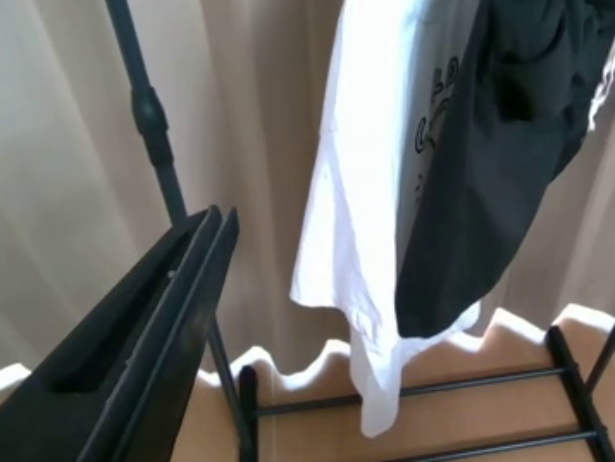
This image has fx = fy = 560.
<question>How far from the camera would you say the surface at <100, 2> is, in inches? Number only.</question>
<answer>29.3</answer>
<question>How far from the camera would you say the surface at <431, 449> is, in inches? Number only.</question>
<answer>46.4</answer>
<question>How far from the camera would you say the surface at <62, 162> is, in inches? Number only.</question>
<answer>36.9</answer>
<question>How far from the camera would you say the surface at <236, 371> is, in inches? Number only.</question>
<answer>54.0</answer>
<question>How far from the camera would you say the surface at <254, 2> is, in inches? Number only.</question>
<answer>28.9</answer>
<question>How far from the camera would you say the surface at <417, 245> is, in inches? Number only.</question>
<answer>23.1</answer>
